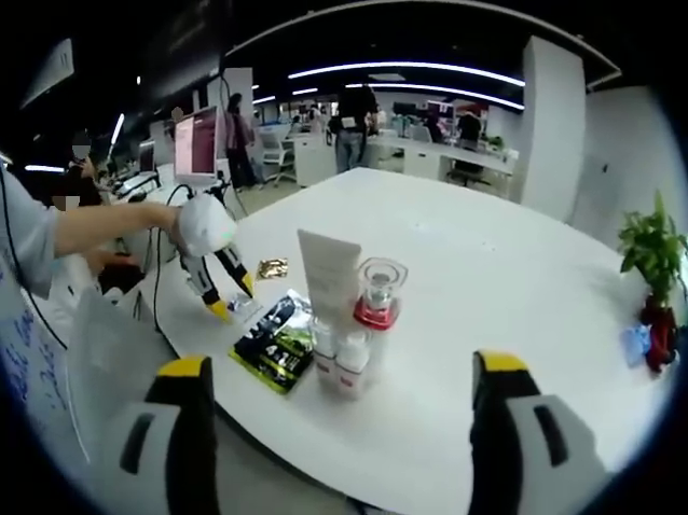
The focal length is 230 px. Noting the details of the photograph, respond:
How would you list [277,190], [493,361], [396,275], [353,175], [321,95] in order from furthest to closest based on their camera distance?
1. [321,95]
2. [277,190]
3. [353,175]
4. [396,275]
5. [493,361]

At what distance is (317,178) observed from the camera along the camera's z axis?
2907mm

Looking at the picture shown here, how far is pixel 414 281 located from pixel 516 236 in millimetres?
448

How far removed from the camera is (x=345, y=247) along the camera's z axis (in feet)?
0.576

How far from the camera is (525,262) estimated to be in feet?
1.471

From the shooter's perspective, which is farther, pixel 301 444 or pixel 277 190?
pixel 277 190

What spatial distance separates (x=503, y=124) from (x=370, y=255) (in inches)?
201.24

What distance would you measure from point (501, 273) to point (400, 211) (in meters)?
0.358

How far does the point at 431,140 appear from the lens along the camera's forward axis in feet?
9.543

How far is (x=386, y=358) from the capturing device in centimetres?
28.2

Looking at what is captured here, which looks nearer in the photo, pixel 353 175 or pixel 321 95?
pixel 353 175

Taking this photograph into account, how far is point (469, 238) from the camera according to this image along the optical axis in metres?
0.542

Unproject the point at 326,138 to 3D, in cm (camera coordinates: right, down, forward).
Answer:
(-22.1, -149.2, 256.5)

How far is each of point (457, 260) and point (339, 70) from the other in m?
5.163

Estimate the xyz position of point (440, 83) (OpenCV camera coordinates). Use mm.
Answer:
(2039, -3666, 3412)

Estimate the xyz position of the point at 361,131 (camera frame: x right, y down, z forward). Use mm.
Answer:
(192, -1346, 2168)

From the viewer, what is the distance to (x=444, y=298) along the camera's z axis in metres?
0.368

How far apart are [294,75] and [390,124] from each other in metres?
2.461

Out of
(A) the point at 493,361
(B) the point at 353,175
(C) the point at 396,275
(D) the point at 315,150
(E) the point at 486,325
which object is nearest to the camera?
(A) the point at 493,361

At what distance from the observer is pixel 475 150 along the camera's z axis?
2768 millimetres

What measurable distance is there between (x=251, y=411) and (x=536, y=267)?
66.3cm

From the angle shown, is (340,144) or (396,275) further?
(340,144)

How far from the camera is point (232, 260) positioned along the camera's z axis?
33.4cm
